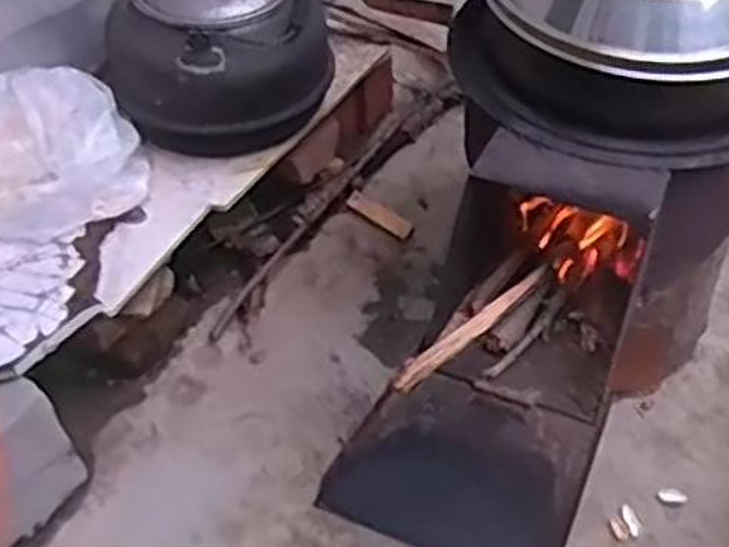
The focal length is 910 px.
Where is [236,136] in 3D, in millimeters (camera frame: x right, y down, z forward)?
(-152, -165, 1115)

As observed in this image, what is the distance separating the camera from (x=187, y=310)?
3.873 feet

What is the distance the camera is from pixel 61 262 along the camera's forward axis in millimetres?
1011

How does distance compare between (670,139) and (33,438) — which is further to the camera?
(33,438)

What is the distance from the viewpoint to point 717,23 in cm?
83.4

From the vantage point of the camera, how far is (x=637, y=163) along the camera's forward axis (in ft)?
2.665

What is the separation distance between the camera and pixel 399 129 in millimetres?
1400

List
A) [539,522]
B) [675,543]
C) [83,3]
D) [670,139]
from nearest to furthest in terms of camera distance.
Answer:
1. [539,522]
2. [670,139]
3. [675,543]
4. [83,3]

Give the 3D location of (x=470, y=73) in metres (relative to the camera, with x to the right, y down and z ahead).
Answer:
(0.107, -0.204, 0.913)

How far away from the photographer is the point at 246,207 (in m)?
1.287

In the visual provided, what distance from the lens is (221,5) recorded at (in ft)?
3.453

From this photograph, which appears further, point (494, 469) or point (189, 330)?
point (189, 330)

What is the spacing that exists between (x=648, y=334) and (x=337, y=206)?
495mm

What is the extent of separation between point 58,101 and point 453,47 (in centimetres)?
46.8

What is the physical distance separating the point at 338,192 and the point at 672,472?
1.918ft

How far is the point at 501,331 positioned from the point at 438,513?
21.0 centimetres

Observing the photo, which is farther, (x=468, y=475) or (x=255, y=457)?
(x=255, y=457)

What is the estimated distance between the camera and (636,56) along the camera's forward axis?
2.758 ft

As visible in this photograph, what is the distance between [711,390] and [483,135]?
1.510 feet

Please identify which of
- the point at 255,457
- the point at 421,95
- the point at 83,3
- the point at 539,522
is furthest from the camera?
the point at 421,95

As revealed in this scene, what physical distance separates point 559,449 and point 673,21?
0.419 m

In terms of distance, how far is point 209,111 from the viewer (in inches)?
42.53

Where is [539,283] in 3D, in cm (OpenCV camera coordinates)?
(17.3, 1.0, 89.4)
